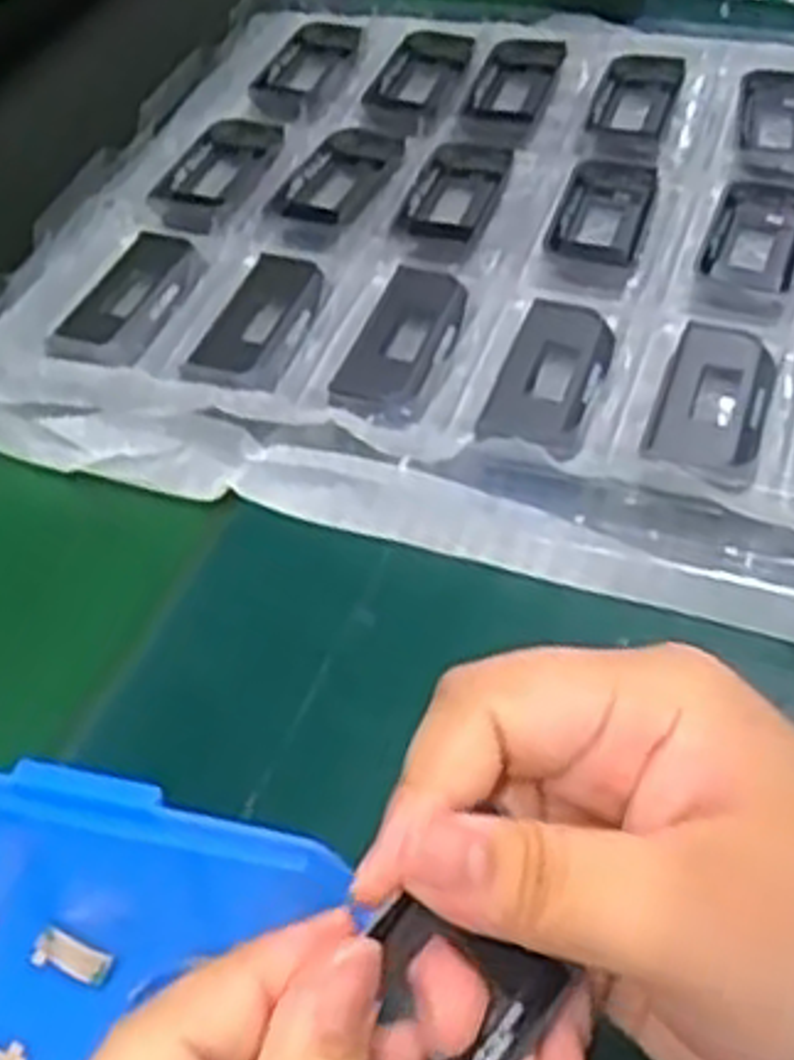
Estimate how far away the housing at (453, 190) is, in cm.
60.0
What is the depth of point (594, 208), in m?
0.574
